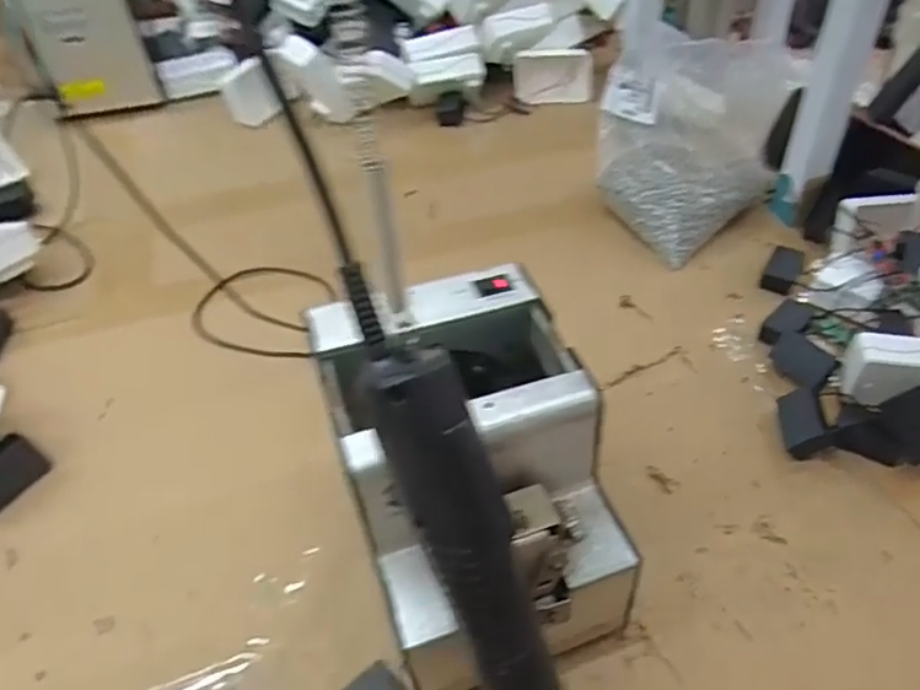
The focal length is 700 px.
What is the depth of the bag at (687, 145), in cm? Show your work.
Opposite edges: (727, 38), (668, 265)
Real size ≈ 22.2 cm
Apparent size = √((727 - 668)² + (265 - 38)²) = 235 px
Depth = focal length · real size / apparent size = 700 · 22.2 / 235 = 66.1 cm
